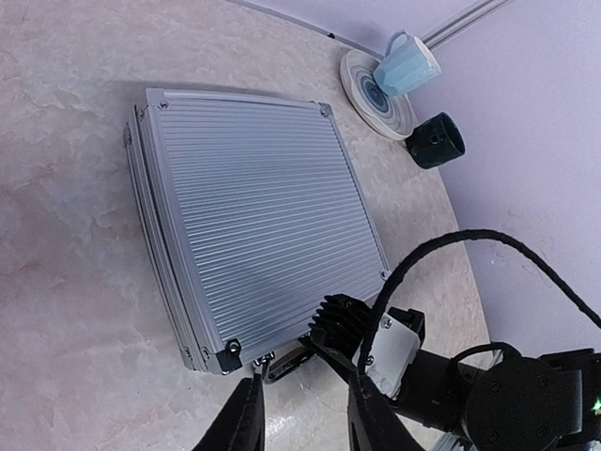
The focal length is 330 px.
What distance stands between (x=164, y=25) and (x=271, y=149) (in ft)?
0.714

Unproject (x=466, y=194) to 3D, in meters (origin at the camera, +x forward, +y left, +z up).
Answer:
(0.697, -0.378, 0.074)

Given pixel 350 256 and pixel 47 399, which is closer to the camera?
pixel 47 399

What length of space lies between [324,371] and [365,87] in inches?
18.06

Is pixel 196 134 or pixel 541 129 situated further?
pixel 541 129

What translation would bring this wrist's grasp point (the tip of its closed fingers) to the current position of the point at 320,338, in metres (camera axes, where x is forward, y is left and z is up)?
(0.092, -0.010, -0.015)

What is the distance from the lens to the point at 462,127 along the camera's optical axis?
680 mm

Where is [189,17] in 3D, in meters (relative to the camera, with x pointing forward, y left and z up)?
(0.340, 0.139, 0.259)

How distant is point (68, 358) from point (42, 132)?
17.5cm

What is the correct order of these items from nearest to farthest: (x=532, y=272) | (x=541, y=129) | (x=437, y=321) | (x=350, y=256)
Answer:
(x=350, y=256) → (x=437, y=321) → (x=541, y=129) → (x=532, y=272)

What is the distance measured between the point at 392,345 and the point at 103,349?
198mm

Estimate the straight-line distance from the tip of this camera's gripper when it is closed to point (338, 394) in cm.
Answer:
25.4

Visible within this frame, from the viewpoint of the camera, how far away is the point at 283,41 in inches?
17.57

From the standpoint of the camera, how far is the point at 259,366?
0.253 m

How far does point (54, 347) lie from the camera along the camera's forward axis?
0.562 feet

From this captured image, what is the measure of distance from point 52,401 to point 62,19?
34.5cm

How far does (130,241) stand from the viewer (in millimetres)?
233

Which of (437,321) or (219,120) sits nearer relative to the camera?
(219,120)

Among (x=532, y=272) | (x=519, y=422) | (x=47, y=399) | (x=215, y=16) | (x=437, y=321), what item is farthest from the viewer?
(x=532, y=272)

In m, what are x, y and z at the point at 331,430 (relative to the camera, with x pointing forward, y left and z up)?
(0.293, -0.030, -0.208)

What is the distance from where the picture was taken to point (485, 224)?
2.204ft

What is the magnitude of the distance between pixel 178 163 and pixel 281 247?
9.5cm

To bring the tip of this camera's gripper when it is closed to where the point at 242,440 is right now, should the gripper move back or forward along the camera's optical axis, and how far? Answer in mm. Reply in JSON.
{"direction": "back", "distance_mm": 30}

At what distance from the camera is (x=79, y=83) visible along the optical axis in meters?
0.232

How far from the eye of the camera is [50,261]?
18.7cm

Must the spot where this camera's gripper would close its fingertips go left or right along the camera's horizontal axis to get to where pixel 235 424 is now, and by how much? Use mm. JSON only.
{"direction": "left", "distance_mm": 17}

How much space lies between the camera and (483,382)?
0.142 metres
